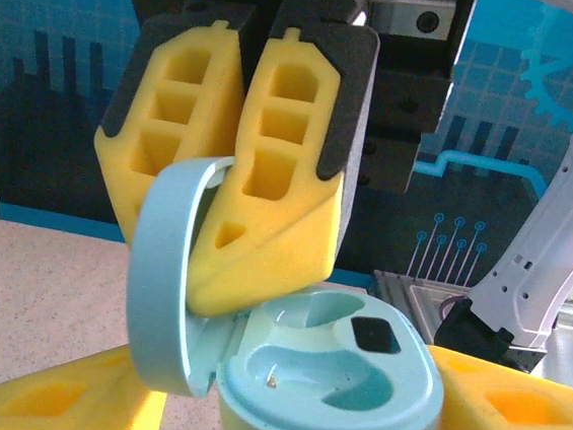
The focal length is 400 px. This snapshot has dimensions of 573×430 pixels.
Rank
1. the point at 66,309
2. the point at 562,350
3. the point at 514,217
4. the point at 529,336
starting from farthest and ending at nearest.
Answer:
the point at 514,217, the point at 562,350, the point at 66,309, the point at 529,336

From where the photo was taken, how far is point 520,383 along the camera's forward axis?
6.8 centimetres

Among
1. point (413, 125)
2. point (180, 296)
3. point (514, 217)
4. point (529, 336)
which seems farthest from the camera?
point (514, 217)

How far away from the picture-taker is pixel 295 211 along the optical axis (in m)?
0.07

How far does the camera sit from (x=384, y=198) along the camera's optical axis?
67.3 cm

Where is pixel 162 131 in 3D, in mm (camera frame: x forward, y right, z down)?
(84, -26, -18)

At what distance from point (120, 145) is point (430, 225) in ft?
2.19

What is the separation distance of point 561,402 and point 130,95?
0.332 ft

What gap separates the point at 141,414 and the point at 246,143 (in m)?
0.06

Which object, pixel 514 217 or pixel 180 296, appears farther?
pixel 514 217

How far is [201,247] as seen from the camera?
0.241ft

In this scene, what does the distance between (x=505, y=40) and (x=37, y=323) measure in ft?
2.40

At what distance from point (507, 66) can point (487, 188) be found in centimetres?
19.0

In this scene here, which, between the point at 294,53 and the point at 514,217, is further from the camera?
the point at 514,217

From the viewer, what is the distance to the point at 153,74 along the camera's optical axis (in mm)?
90

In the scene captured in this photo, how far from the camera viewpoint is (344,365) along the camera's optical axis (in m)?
0.07

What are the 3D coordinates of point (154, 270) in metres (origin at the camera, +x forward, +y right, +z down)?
(0.061, -0.021, 0.009)

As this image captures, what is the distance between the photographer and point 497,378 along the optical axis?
6.9 cm

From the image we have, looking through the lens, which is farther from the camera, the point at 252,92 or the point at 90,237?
the point at 90,237

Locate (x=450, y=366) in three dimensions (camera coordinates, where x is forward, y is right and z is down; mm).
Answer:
(73, 30, 28)

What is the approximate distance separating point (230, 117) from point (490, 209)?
683 millimetres

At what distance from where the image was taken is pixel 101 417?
0.06m

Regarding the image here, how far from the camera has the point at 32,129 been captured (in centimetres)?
65.7
